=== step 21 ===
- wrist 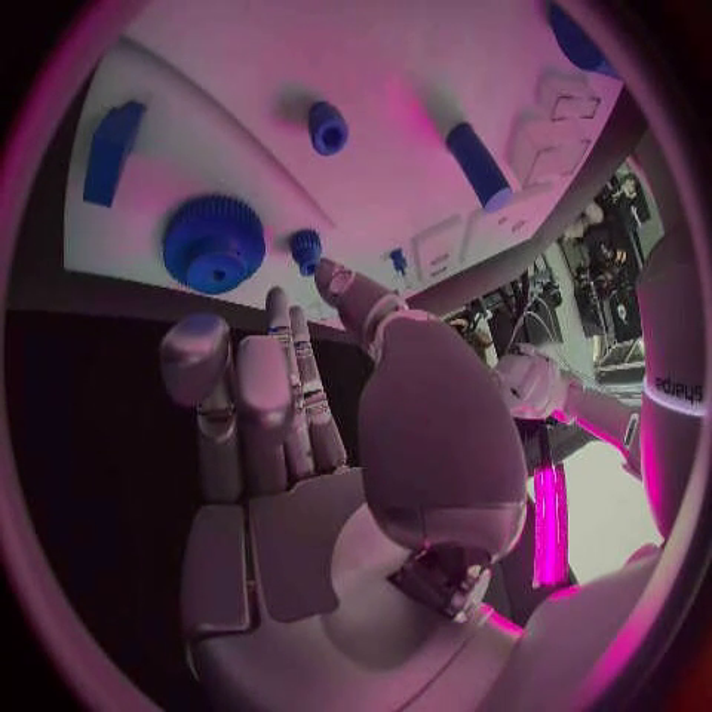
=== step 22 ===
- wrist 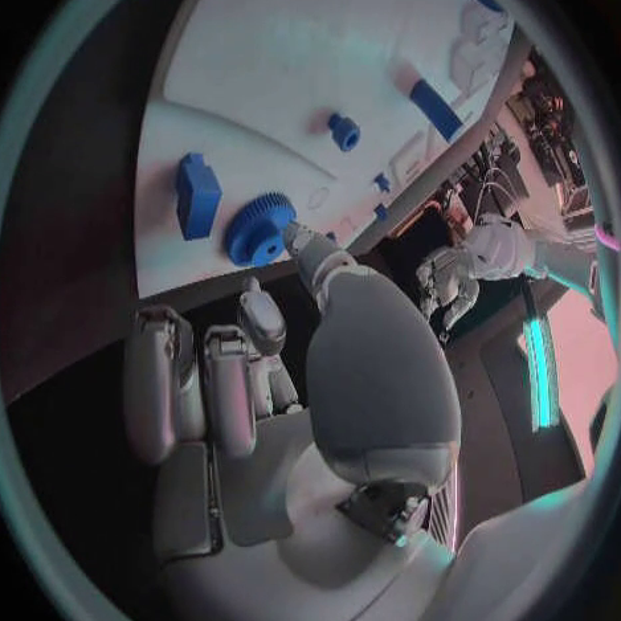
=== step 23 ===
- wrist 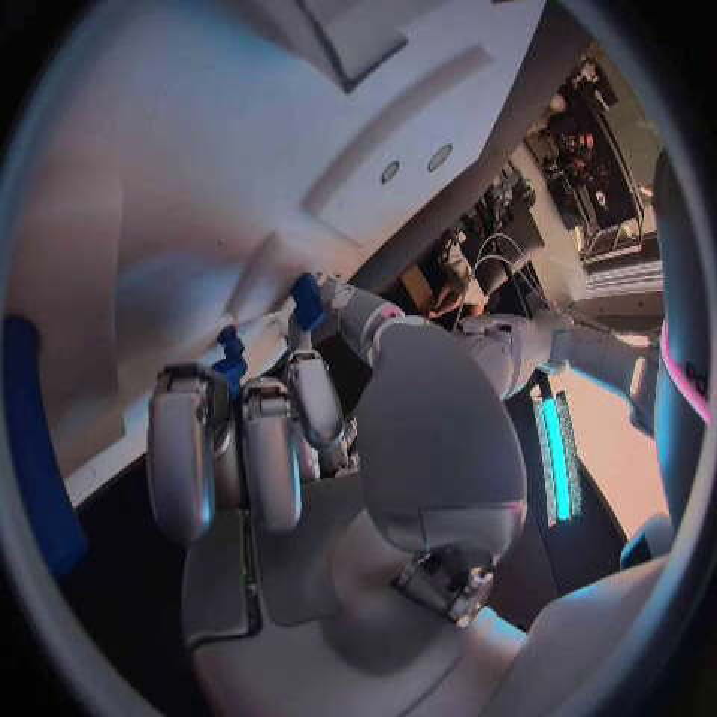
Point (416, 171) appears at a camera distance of 0.104 m.
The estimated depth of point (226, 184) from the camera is 0.046 m.
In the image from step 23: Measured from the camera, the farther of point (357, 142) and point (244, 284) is point (244, 284).
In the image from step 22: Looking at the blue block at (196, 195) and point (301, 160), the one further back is point (301, 160).
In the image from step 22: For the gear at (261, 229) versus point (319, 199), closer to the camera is the gear at (261, 229).
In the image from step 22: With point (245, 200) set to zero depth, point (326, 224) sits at 0.121 m.
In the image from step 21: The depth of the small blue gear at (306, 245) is 0.126 m.
